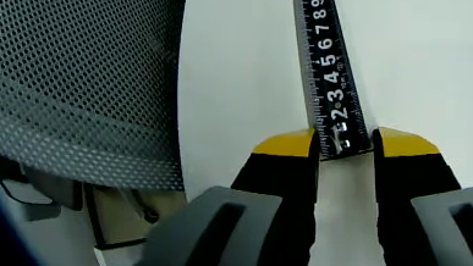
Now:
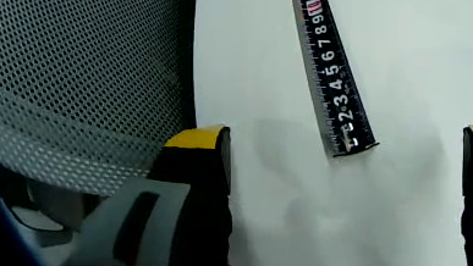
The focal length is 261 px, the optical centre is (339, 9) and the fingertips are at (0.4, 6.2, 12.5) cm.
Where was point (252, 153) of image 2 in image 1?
[238, 144]
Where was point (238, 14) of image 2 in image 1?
out of view
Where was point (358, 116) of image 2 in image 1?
[353, 115]
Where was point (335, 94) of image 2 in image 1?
[329, 88]
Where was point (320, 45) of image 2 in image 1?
[318, 32]
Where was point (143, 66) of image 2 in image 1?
[139, 47]
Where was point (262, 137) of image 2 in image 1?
[247, 128]
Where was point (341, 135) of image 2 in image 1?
[332, 136]
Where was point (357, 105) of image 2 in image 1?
[353, 103]
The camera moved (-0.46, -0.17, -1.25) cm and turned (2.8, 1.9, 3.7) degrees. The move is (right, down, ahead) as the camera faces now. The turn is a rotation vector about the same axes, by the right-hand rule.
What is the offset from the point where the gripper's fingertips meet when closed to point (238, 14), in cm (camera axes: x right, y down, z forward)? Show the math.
Same point in image 1: out of view, so can't triangulate
Depth by eye ≈ 19.5 cm
Right of the camera ≈ -7.9 cm
Down from the camera ≈ 0.4 cm
From the fingertips = (right, down, depth) − fingertips = (-7.9, 0.4, 19.5) − (0.4, 6.2, 12.5) = (-8.3, -5.8, 7.0) cm
Between the fingers? no
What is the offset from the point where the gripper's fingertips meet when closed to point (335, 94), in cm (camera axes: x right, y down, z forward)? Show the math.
Same point in image 1: (329, 88)
Lens distortion: small
Corrected for the turn = (329, 88) rotated by (-2.8, -1.9, -3.7) degrees = (326, 103)
Disparity in x = 326 − 335 = -9 px, too small to triangulate
Depth by eye ≈ 14.5 cm
Right of the camera ≈ -0.2 cm
Down from the camera ≈ 4.9 cm
From the fingertips = (right, down, depth) − fingertips = (-0.2, 4.9, 14.5) − (0.4, 6.2, 12.5) = (-0.6, -1.3, 2.0) cm
Between the fingers? no
